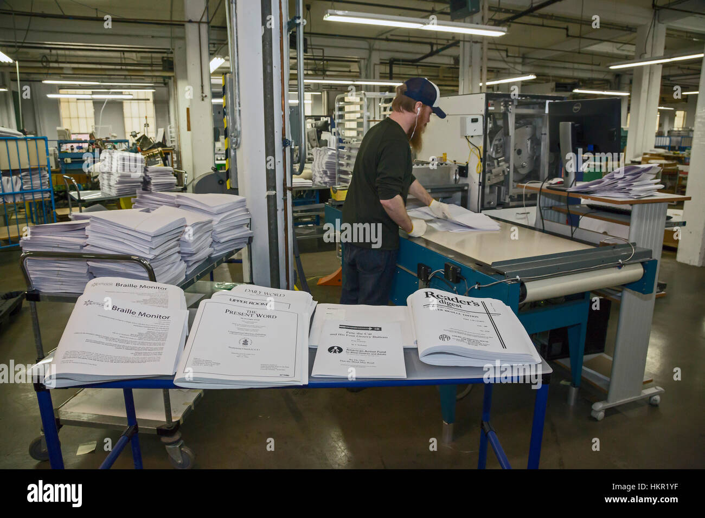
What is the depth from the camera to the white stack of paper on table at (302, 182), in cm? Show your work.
Edges: (291, 181), (312, 181)
True span parallel to the image plane ≈ 25.2 cm
Span in the image = 312 − 291 = 21 px
Focal length ≈ 470 px
Distance from the camera = focal length × true span ÷ span in the image = 470 × 25.2 ÷ 21 = 564.0 cm
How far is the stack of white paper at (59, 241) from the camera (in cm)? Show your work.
Edges: (55, 222), (55, 292)
True span parallel to the image plane ≈ 27.4 cm
Span in the image = 292 − 222 = 70 px
Distance from the camera = focal length × true span ÷ span in the image = 470 × 27.4 ÷ 70 = 184.0 cm
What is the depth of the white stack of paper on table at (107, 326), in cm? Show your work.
Edges: (62, 334), (187, 334)
True span parallel to the image plane ≈ 30.2 cm
Span in the image = 187 − 62 = 125 px
Distance from the camera = focal length × true span ÷ span in the image = 470 × 30.2 ÷ 125 = 113.6 cm
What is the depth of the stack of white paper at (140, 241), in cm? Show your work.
Edges: (85, 248), (180, 248)
True span parallel to the image plane ≈ 36.6 cm
Span in the image = 180 − 85 = 95 px
Distance from the camera = focal length × true span ÷ span in the image = 470 × 36.6 ÷ 95 = 181.1 cm
